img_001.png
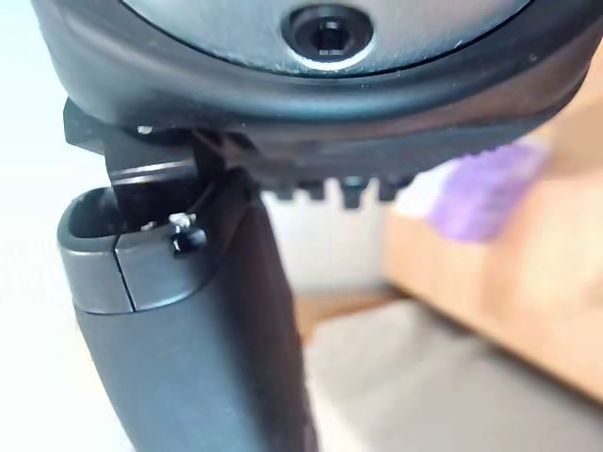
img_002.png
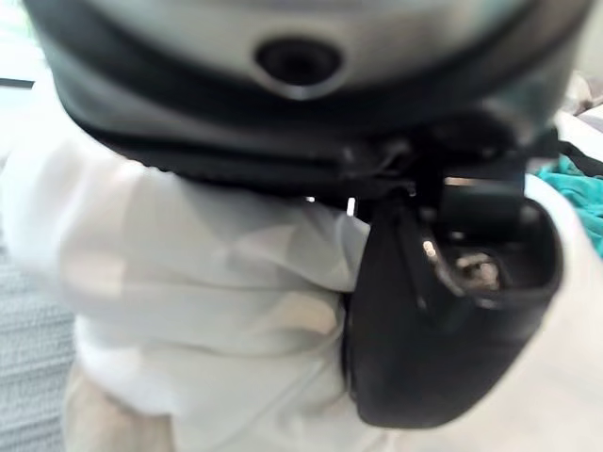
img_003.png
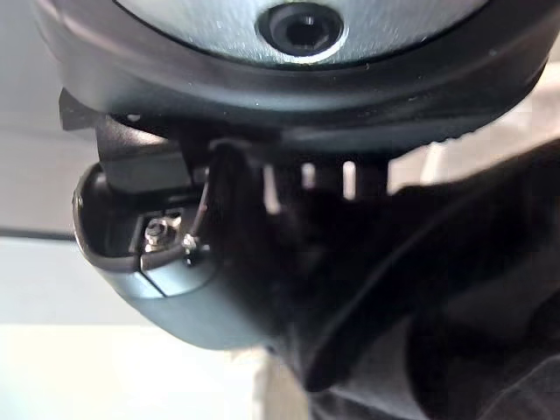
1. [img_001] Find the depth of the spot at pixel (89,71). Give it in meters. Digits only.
0.048
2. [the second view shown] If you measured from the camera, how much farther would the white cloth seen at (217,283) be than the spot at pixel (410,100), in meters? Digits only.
0.035
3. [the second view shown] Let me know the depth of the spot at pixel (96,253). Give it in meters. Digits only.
0.087
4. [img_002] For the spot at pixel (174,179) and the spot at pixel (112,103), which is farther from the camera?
spot at pixel (174,179)
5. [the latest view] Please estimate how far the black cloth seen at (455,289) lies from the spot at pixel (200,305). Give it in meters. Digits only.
0.069
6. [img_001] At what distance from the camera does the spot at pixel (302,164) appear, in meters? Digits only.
0.073
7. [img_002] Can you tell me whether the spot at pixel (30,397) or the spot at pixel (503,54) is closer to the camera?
spot at pixel (503,54)
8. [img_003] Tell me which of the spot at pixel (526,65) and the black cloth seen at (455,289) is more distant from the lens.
black cloth seen at (455,289)
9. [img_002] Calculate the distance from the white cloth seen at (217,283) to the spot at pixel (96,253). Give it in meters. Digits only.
0.041
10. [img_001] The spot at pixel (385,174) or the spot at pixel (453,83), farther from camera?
spot at pixel (385,174)
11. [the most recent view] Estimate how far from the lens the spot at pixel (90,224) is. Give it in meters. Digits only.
0.060
